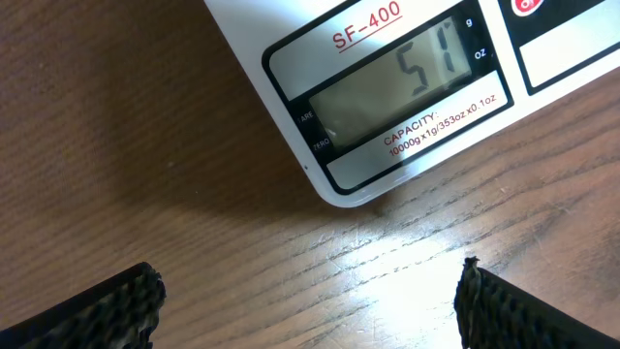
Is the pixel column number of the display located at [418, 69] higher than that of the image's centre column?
yes

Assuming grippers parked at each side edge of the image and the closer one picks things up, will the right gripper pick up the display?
yes

